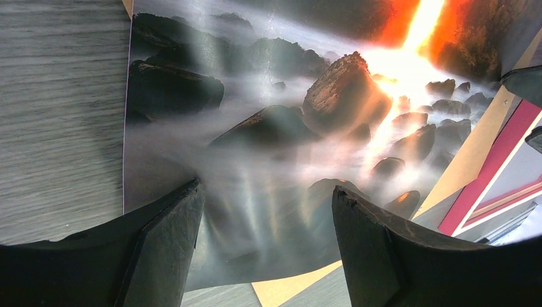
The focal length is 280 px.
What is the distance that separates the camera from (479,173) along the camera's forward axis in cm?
34.8

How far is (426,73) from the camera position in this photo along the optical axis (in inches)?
7.26

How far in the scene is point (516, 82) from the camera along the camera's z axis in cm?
23.5

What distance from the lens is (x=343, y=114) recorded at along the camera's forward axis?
0.17 m

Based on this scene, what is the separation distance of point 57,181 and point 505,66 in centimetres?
32.4

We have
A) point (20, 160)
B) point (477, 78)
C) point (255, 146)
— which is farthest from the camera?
point (477, 78)

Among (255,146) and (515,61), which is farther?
(515,61)

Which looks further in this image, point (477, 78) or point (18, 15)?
point (477, 78)

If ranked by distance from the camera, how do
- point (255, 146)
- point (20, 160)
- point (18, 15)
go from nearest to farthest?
point (18, 15) < point (20, 160) < point (255, 146)

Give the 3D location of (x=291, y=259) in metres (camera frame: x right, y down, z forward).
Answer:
(0.018, 0.091, 0.239)

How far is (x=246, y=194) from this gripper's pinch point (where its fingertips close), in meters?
0.02

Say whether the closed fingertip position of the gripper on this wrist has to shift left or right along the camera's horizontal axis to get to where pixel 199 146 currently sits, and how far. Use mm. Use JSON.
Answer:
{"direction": "left", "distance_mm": 32}

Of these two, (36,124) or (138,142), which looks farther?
(138,142)

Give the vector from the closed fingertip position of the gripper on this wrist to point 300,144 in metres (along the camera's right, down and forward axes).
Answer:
(0.020, -0.024, 0.014)

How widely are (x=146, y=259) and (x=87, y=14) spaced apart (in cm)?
8.2

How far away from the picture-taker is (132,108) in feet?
0.37

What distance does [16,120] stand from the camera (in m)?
0.10

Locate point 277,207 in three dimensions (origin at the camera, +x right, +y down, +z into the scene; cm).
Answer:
(0.5, 3.6, 18.6)

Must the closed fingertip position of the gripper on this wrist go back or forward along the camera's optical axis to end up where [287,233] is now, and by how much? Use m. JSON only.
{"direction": "forward", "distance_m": 0.062}

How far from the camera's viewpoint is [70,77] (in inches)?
3.84

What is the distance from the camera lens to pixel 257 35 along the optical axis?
0.12 metres

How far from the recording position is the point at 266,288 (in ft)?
0.82

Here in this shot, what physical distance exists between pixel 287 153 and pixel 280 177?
0.057ft

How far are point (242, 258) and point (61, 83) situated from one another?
0.15 m

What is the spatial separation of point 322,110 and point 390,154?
94 millimetres

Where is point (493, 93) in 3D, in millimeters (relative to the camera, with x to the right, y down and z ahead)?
(201, -55, 247)

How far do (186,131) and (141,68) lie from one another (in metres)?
0.03
